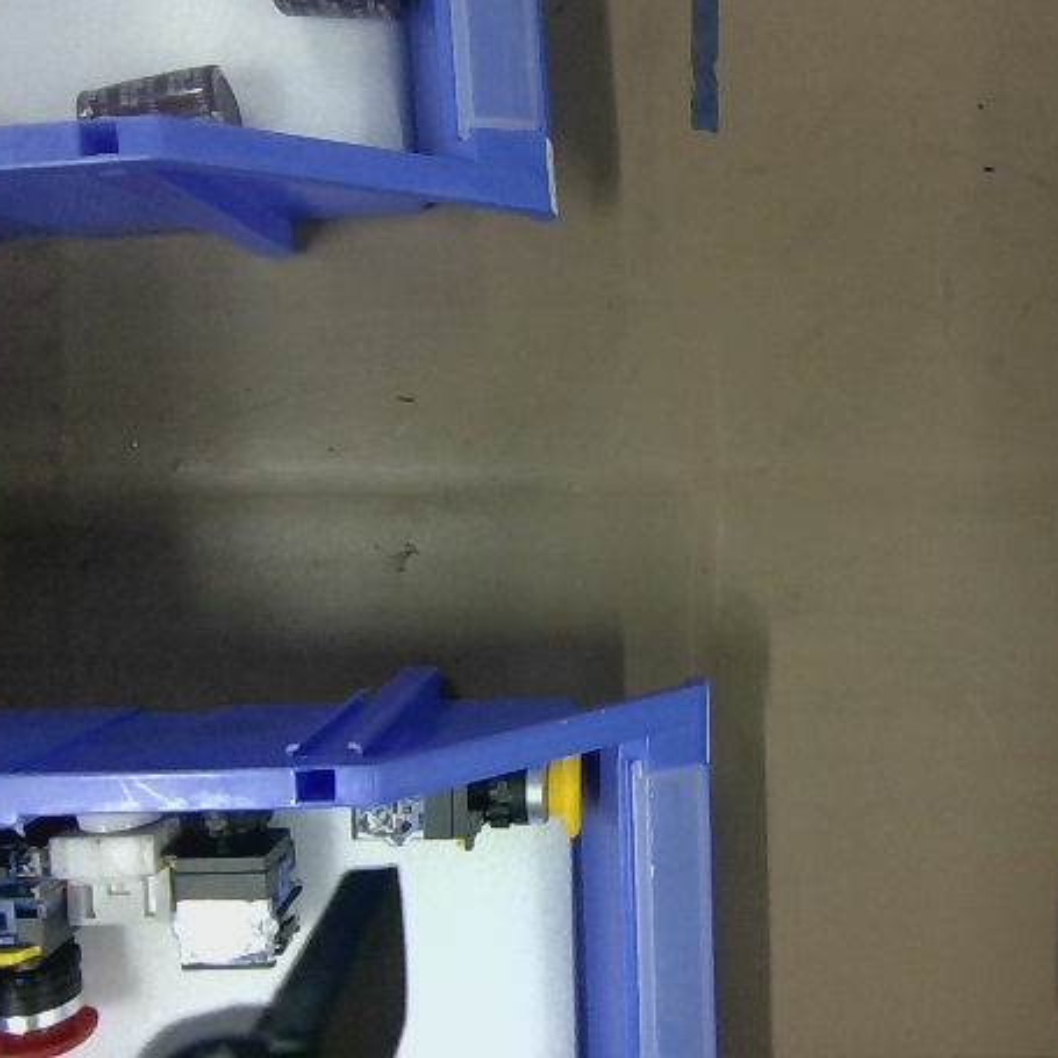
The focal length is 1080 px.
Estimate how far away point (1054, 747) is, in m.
0.421
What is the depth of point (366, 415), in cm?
41.3
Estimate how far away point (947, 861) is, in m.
0.423
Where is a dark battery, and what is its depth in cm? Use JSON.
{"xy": [194, 94], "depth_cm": 37.9}
